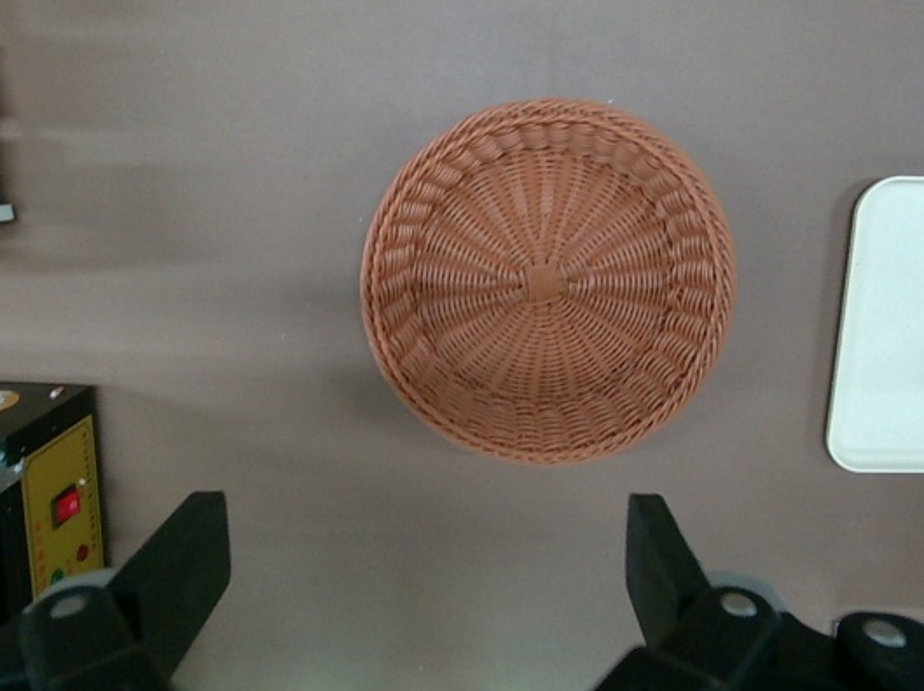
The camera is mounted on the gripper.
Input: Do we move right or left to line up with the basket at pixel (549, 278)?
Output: right
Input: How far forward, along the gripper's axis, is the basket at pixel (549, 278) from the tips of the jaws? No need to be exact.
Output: around 416 mm
